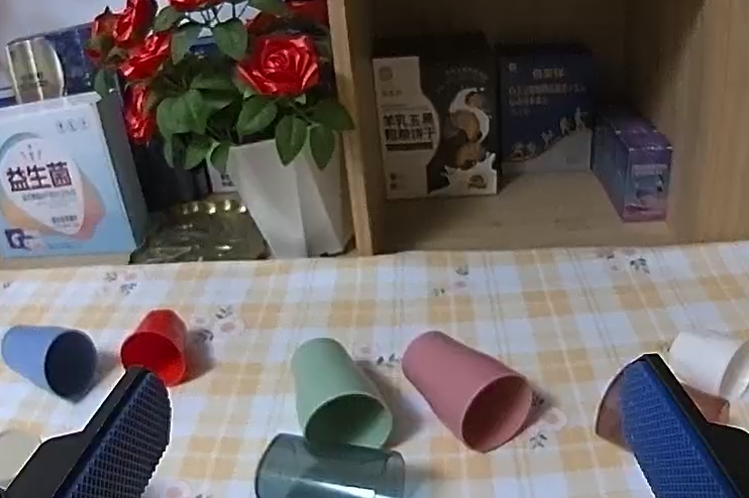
Does the pink cup at (436, 357) come in narrower than 28 mm? (yes/no)
no
I need the small white cup at (722, 366) at the green cup at (329, 384). Do I move it left or right in the picture?
left
To get the pink cup at (436, 357) over to the small white cup at (722, 366), would it have to go right or left in the image?
right
